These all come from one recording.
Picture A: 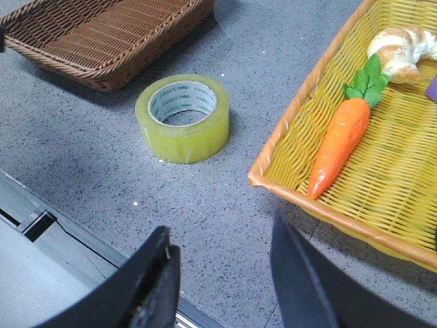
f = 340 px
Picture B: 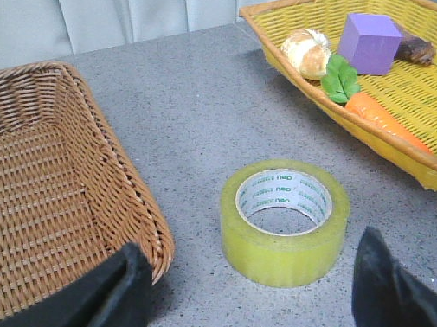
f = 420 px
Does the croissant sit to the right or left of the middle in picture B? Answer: right
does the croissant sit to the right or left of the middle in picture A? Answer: right
